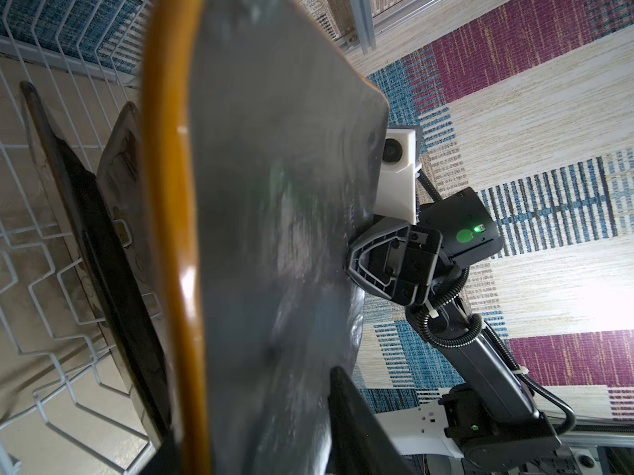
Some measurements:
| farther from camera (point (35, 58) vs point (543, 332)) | Point (543, 332) |
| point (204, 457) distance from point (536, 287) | 84cm |
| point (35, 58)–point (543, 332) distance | 108cm |
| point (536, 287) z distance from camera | 70cm |
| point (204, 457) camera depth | 6cm |
